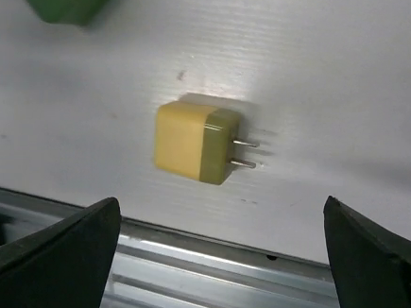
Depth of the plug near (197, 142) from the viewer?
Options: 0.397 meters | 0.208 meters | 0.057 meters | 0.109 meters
0.208 meters

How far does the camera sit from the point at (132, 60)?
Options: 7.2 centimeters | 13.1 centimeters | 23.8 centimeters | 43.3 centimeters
23.8 centimeters

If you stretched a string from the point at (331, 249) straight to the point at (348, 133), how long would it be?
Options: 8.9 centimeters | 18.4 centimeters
8.9 centimeters

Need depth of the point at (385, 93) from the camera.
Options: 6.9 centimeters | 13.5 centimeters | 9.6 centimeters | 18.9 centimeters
18.9 centimeters

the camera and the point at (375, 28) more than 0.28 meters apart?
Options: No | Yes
No

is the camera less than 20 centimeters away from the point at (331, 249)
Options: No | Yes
Yes

